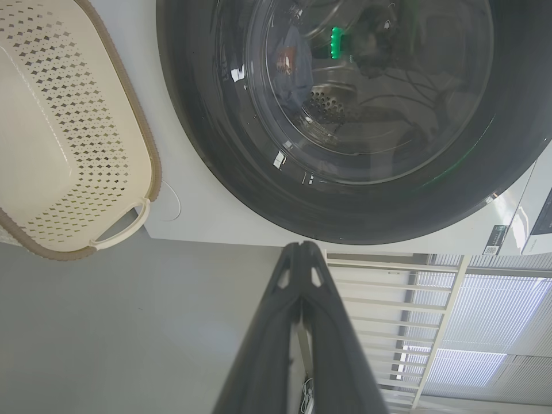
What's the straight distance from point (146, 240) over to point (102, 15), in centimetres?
40.5 centimetres.
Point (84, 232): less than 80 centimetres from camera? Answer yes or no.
Yes.
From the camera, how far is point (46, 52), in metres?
0.354 metres.
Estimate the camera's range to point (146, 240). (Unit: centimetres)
61.0 centimetres.
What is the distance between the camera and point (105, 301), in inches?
20.4 inches.
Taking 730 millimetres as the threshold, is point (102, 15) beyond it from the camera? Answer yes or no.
No.
